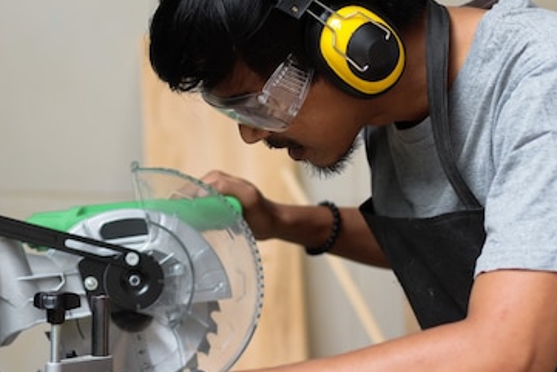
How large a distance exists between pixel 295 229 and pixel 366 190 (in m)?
0.96

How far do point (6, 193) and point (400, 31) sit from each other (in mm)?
1516

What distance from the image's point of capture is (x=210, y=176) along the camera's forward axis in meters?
2.04

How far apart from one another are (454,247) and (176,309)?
1.47 ft

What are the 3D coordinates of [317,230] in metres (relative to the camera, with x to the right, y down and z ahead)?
(0.08, 0.09, 2.15)

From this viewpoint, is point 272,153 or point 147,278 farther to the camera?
point 272,153

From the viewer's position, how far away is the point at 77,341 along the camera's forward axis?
171 cm

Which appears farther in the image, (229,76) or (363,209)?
(363,209)

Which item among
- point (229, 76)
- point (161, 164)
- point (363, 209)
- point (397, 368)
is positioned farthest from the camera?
point (161, 164)

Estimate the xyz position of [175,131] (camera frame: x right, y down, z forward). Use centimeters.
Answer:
(-27, -14, 288)

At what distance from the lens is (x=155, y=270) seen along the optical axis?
5.63 feet

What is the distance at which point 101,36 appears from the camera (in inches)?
115

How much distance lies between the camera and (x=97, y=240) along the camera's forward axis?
1721 mm

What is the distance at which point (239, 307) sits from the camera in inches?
71.7

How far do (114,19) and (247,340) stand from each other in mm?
1369

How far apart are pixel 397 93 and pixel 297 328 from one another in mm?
1321

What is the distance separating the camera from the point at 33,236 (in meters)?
1.69

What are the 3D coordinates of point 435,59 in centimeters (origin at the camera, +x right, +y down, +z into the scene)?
(22, -18, 158)

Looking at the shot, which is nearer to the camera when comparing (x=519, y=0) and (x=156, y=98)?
(x=519, y=0)

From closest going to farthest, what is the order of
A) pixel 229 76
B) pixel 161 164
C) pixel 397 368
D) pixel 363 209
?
pixel 397 368
pixel 229 76
pixel 363 209
pixel 161 164

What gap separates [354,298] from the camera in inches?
115

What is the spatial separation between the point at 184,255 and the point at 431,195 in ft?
1.33

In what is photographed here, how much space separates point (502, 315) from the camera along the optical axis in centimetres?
128
